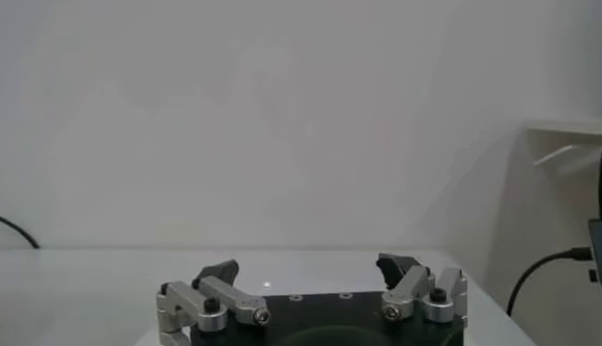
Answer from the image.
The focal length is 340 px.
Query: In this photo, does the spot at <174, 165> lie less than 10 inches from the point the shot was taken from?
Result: Nope
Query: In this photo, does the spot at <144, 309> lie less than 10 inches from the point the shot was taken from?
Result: Nope
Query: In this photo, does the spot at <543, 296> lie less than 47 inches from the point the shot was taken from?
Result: Yep
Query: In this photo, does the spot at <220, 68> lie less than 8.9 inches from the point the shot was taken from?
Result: Nope
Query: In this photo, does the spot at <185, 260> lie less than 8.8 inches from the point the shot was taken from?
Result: Nope
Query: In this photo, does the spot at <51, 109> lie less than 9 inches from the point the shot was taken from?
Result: Nope
